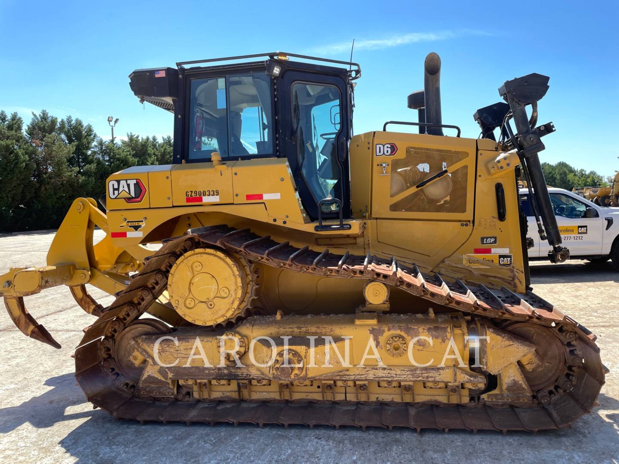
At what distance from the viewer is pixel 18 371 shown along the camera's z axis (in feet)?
16.7

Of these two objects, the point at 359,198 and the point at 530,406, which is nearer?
the point at 530,406

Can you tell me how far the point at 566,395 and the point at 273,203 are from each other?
2902mm

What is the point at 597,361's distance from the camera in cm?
348

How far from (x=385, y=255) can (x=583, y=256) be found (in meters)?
7.68

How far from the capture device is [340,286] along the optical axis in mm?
4230

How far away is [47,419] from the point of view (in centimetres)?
396

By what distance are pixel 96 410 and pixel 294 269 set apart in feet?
7.87

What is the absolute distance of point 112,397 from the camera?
4020mm

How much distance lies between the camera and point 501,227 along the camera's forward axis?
14.1 ft

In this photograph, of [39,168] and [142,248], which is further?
[39,168]

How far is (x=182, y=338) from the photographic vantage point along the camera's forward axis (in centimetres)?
389

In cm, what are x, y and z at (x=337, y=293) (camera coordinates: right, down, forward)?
(27, 59, 425)

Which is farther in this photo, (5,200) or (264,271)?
(5,200)

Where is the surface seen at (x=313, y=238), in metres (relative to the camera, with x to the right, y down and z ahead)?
(0.04, 0.07, 4.36)

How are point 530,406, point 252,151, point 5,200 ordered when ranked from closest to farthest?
point 530,406 < point 252,151 < point 5,200

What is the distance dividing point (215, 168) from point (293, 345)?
171 cm

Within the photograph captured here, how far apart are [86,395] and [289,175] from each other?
2687mm

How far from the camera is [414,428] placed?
3559 millimetres

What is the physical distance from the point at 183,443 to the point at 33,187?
29.9 meters

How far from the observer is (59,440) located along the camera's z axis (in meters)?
3.59

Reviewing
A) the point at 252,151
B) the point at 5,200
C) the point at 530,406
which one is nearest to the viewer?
the point at 530,406

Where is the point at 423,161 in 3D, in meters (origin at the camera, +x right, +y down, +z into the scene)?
(1.12, -0.69, 4.34)
